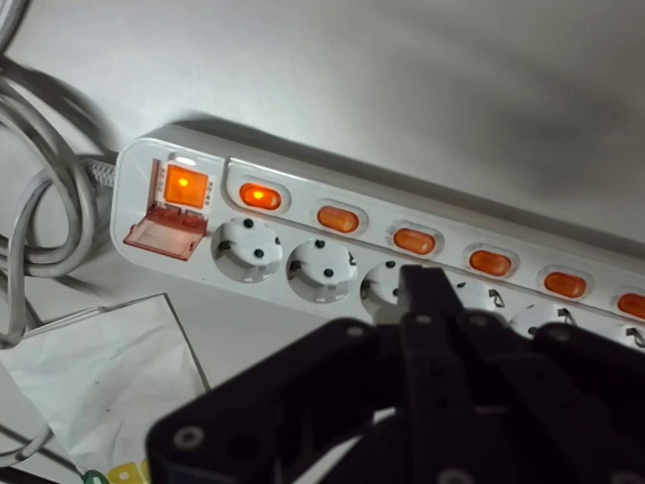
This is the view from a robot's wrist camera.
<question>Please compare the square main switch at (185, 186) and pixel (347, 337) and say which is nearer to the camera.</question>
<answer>Pixel (347, 337).</answer>
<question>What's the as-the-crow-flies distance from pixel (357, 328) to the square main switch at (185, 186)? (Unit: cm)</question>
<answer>About 16.9 centimeters.</answer>
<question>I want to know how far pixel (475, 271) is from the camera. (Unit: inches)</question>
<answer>About 10.3 inches.</answer>
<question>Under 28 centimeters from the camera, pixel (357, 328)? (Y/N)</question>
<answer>Y.</answer>
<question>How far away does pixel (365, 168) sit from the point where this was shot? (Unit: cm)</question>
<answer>About 28.4 centimeters.</answer>
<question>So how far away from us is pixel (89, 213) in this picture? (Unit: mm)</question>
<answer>About 281 millimeters.</answer>
